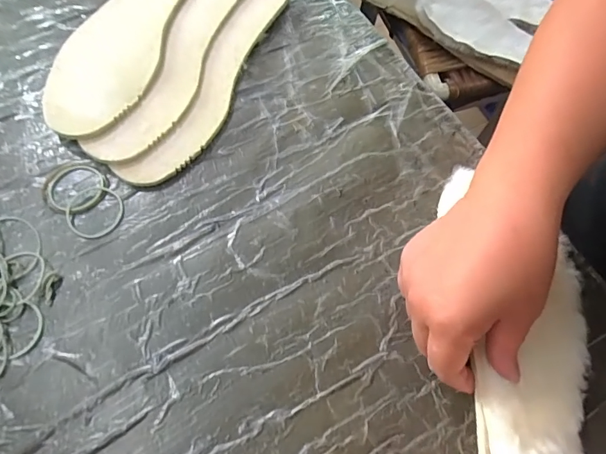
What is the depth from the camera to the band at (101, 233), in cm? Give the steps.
Edges: (64, 212), (124, 212)
Real span parallel to the image plane ≈ 4.6 cm
Span in the image = 124 - 64 = 60 px
Focal length ≈ 430 px
Depth = focal length · real span / span in the image = 430 · 4.6 / 60 = 33.0 cm
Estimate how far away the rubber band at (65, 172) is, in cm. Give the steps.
Edges: (43, 186), (108, 186)
Real span parallel to the image plane ≈ 5.1 cm
Span in the image = 108 - 43 = 65 px
Depth = focal length · real span / span in the image = 430 · 5.1 / 65 = 33.7 cm
